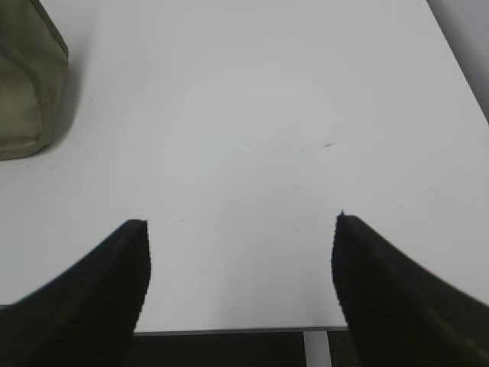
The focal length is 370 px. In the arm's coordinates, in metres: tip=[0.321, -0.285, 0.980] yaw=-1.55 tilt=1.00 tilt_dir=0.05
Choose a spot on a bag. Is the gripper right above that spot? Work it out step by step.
Bag: at (27, 92)
Going straight down, the gripper lands at: (251, 352)
Offset right in the image ≈ -0.212 m
Offset up in the image ≈ 0.225 m
Image right, in the arm's axes = (cos(yaw), sin(yaw)) = (cos(-1.55), sin(-1.55)) = (0.021, -1.000)
Image up, in the arm's axes = (-sin(yaw), cos(yaw)) = (1.000, 0.021)
Move = offset right · image right + offset up · image up = -0.212 · (0.021, -1.000) + 0.225 · (1.000, 0.021) = (0.221, 0.217) m
New position = tip + move = (0.321, -0.285) + (0.221, 0.217) = (0.542, -0.068) m
Distance to move = √(0.221² + 0.217²) = 0.310 m
Lined up (within 0.02 m)? 0.310 ≥ 0.02, so no
